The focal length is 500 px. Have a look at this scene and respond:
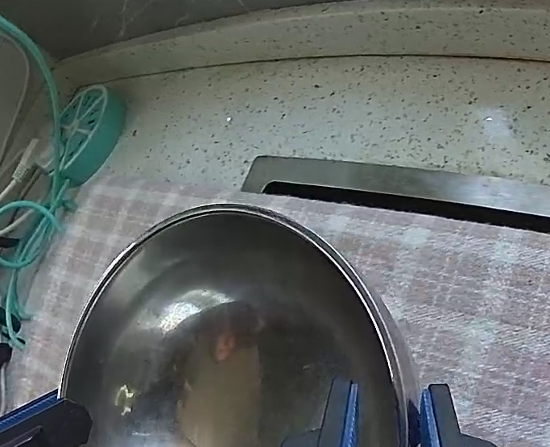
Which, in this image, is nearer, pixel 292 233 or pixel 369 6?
pixel 292 233

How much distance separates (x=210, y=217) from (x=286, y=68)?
267 mm

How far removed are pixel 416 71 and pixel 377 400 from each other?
0.267 metres

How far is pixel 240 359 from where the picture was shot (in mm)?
180

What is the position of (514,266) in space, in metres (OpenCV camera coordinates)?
(0.112, 0.019, 0.213)

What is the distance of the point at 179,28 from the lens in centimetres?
44.6

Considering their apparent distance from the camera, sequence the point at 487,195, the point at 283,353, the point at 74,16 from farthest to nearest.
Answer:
the point at 74,16 → the point at 487,195 → the point at 283,353

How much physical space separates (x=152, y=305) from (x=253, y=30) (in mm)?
274

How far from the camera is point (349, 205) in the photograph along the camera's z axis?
11.25 inches

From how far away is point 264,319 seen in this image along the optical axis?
0.580 feet

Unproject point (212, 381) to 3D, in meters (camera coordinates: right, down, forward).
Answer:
(-0.026, 0.059, 0.184)

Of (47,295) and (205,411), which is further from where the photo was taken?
(47,295)

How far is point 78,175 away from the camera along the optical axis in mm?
503

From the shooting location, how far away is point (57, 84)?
0.613 m

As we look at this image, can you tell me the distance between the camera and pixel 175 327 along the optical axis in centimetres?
19.5

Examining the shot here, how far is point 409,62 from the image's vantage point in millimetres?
342

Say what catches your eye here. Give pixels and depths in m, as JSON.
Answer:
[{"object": "large stainless steel bowl", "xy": [236, 397], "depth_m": 0.177}]

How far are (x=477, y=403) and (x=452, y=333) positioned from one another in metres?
0.036
